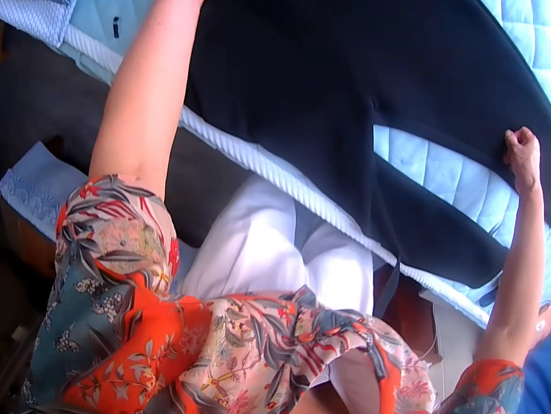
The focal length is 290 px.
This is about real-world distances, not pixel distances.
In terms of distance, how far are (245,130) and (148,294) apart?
0.298 meters

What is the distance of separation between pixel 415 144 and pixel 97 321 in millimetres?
442

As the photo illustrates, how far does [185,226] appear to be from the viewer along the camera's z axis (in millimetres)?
1269

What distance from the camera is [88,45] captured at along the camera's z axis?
342 millimetres

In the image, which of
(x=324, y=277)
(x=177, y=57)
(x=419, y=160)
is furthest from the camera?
(x=324, y=277)

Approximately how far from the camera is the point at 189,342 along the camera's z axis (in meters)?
0.170

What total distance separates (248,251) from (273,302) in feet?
0.776

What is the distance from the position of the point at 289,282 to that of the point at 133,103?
32.5 centimetres

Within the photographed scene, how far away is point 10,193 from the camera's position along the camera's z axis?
32.41 inches

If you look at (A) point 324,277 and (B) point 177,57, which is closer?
(B) point 177,57

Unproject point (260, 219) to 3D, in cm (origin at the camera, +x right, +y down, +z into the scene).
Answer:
(-2.7, 2.3, 53.2)

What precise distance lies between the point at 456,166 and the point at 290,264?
32.0 centimetres

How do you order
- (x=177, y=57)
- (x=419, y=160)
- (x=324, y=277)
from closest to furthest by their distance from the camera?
(x=177, y=57) < (x=419, y=160) < (x=324, y=277)

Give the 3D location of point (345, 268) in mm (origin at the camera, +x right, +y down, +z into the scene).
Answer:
(130, 112, 517)

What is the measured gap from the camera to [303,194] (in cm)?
48.5

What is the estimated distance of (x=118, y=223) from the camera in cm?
18.2

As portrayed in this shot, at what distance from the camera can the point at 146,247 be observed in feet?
0.610

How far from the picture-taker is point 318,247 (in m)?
0.630

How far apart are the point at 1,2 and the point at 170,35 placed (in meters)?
0.429

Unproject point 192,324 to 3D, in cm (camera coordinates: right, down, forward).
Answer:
(-5.1, 8.0, 17.9)

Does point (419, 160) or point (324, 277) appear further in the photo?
point (324, 277)

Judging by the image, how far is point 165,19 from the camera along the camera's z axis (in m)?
0.224
